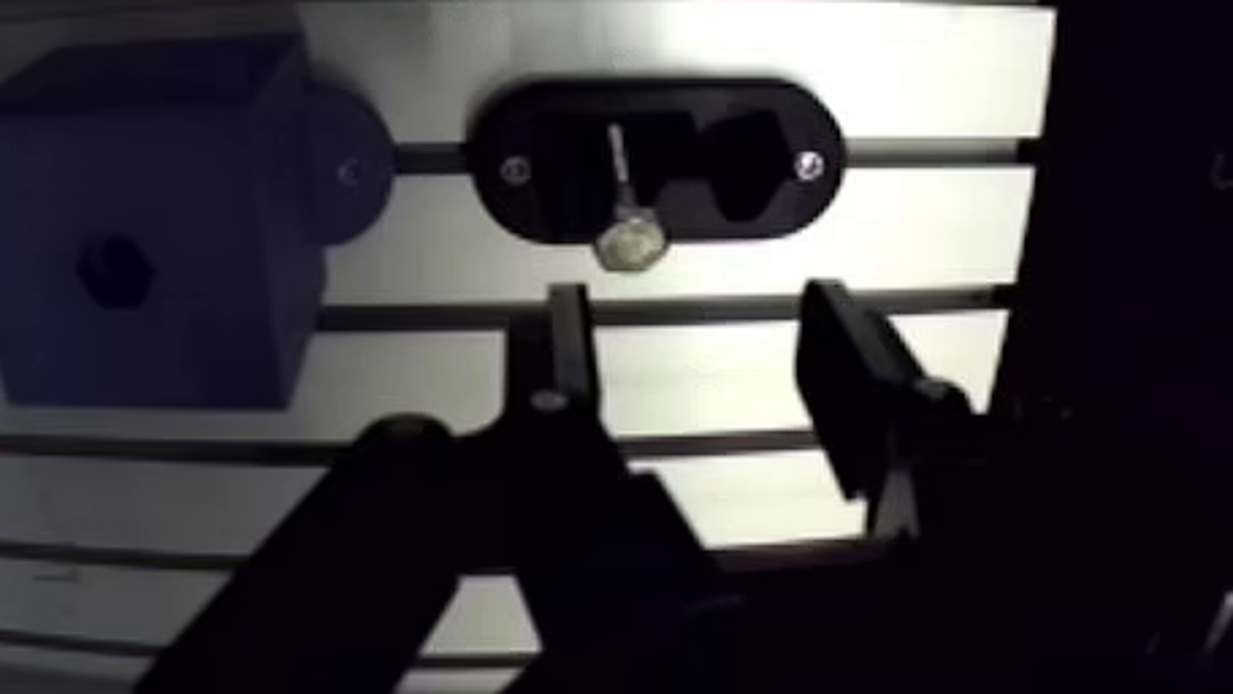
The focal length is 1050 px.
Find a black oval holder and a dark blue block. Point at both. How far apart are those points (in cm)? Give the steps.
Black oval holder: pixel (727, 161), depth ≈ 25.6 cm
Dark blue block: pixel (131, 229), depth ≈ 21.9 cm
Gap across the image ≈ 13.9 cm
Depth gap = 25.6 − 21.9 = 3.7 cm
Straight-line distance = √(gap across the image² + depth gap²) = √(13.9² + 3.7²) = 14.4 cm
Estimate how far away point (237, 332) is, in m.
0.230
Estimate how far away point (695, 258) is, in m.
0.304
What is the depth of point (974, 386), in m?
0.324
